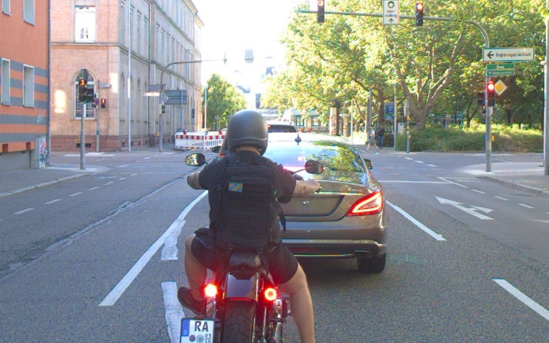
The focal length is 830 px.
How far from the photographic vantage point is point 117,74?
158ft

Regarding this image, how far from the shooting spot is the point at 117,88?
48082mm

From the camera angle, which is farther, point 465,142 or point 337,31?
point 337,31

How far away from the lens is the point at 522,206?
17139 mm

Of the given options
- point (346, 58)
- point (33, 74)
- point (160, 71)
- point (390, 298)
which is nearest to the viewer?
point (390, 298)

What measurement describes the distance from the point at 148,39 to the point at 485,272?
5279 cm

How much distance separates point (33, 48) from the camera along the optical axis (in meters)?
29.2

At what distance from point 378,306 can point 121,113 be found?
44624 mm

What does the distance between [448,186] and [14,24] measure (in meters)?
14.7

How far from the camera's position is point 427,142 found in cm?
5441

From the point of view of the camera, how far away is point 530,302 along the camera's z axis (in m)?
7.57

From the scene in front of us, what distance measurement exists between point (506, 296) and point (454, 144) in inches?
1818

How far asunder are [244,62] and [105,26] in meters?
8.75

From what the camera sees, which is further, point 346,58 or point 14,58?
point 346,58

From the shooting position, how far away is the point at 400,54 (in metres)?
58.3

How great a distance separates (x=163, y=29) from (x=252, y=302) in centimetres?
6249

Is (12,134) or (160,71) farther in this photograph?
(160,71)

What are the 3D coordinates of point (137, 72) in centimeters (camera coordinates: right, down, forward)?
(-904, -625, 5495)

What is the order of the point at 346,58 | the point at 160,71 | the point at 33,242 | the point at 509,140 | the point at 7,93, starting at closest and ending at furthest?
the point at 33,242, the point at 7,93, the point at 509,140, the point at 160,71, the point at 346,58

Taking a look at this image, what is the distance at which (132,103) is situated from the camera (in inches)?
2112

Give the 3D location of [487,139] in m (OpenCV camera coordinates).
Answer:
(12.94, -1.83, 50.37)

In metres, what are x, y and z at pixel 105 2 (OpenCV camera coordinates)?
(-9.75, -9.33, 47.88)

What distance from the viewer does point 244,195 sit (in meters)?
4.79
